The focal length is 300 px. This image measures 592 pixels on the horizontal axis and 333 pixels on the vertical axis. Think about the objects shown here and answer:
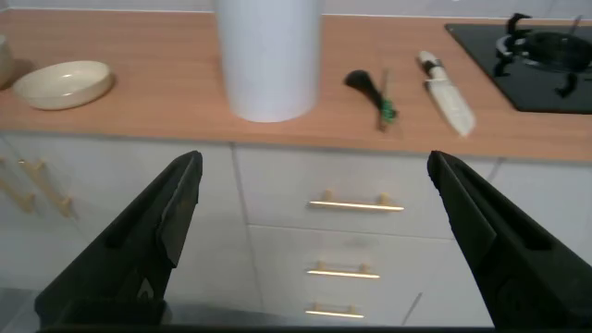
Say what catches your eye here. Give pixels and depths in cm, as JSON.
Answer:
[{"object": "shallow cream plate", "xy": [61, 83], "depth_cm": 49.3}, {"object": "black gas hob", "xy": [531, 46], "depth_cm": 57.6}, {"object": "white knife", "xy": [447, 92], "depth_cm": 45.6}, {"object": "white ribbed utensil holder", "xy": [268, 55], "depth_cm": 34.9}]

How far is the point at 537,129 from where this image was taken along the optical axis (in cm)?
41.1

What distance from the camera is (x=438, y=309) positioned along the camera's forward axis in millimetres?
731

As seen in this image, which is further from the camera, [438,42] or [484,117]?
[438,42]

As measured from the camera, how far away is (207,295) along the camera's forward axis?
0.83 metres

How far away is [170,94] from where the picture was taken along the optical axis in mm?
466

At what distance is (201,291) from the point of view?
81.3 centimetres

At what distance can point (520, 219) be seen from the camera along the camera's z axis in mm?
81

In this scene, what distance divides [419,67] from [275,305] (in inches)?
26.86

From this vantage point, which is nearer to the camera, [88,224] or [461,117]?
[461,117]

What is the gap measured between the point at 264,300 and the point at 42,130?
62.3cm

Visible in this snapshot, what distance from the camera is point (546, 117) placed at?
1.415 ft

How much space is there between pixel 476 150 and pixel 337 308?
577 millimetres

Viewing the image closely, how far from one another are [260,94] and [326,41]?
1.108 feet

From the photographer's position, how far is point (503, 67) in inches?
21.15

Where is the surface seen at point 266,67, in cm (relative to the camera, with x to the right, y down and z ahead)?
(-3.4, -11.6, 35.6)

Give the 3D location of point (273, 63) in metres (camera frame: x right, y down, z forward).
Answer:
(-0.027, -0.120, 0.355)
